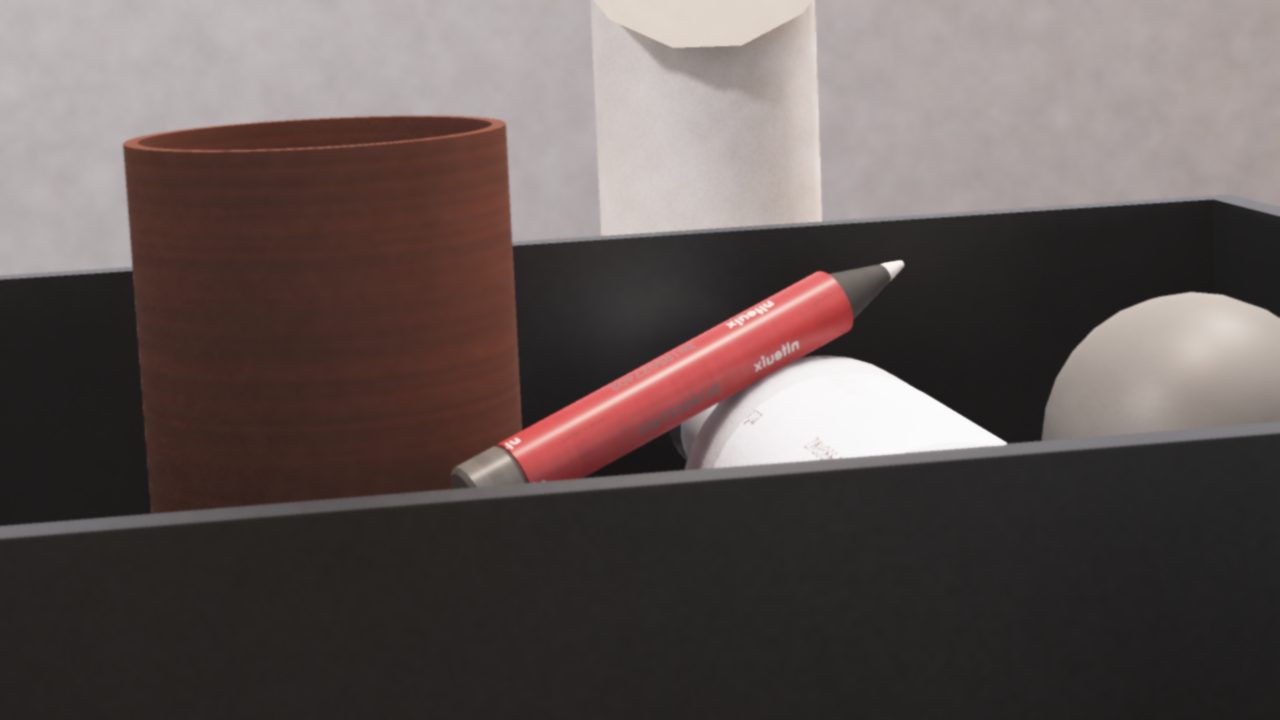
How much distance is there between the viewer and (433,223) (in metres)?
0.541

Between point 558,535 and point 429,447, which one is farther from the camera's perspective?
point 429,447

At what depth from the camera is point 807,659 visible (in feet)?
1.310

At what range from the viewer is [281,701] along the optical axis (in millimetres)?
385

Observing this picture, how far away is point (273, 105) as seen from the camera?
3670mm

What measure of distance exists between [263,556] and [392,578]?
19 millimetres

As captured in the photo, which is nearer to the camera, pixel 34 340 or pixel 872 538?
pixel 872 538

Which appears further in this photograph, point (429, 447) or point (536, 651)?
point (429, 447)

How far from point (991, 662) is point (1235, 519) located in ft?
0.145

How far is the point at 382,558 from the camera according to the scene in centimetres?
38.5

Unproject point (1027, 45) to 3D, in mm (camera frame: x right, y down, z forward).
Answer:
(572, -464, 3892)

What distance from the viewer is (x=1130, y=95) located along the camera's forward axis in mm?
3939

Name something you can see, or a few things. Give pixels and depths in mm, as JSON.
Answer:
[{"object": "marker", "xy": [680, 382], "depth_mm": 543}]

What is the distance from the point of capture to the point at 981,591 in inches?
15.85

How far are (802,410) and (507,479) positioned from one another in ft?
0.198

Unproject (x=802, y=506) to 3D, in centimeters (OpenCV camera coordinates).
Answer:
(2.4, 2.2, 39.5)

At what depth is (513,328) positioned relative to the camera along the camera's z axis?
0.571 metres

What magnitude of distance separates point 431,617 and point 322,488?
157mm
